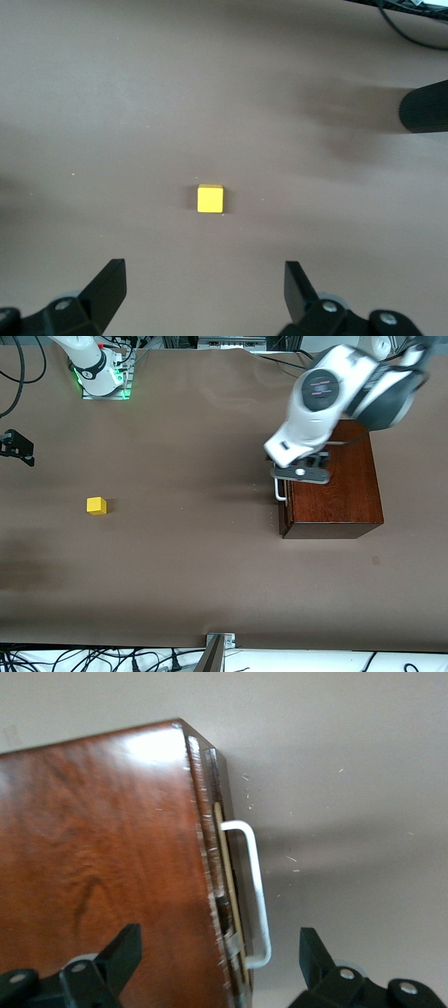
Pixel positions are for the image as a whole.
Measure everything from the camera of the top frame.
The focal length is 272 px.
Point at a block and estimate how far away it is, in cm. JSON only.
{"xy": [209, 198], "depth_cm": 53.9}
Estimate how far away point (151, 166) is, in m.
0.582
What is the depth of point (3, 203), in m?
0.583
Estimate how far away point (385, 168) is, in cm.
59.0
